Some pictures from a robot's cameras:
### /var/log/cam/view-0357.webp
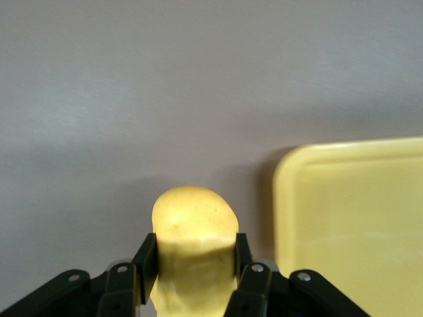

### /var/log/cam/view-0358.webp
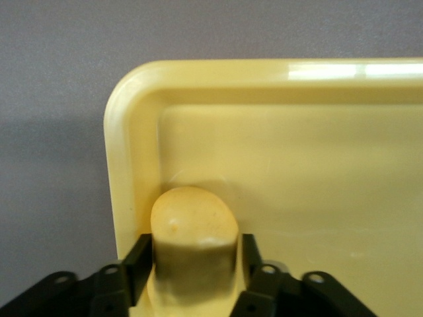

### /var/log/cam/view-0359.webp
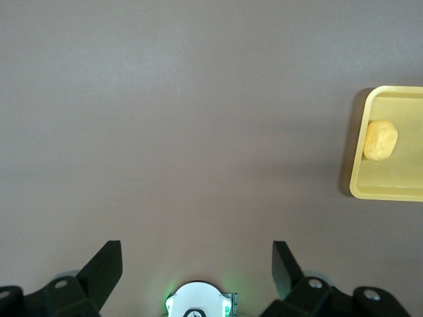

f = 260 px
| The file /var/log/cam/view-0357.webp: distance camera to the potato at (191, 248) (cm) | 14.8 |
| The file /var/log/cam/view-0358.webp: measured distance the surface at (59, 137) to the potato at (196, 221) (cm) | 12.1 |
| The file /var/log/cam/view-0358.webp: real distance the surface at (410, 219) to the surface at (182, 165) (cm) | 17.1 |
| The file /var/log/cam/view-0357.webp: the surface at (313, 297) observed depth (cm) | 9.5 |
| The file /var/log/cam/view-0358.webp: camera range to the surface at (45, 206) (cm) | 20.2 |
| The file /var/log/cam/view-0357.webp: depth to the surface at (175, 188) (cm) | 17.4 |
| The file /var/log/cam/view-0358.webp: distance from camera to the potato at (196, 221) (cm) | 15.2 |
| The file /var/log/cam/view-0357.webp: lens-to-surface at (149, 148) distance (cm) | 26.5 |
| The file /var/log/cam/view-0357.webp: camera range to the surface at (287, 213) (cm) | 26.5 |
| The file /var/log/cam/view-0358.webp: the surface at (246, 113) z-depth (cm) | 17.6 |
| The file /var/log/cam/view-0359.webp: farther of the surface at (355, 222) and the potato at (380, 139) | surface at (355, 222) |
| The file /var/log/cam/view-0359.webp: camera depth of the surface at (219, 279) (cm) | 72.3 |
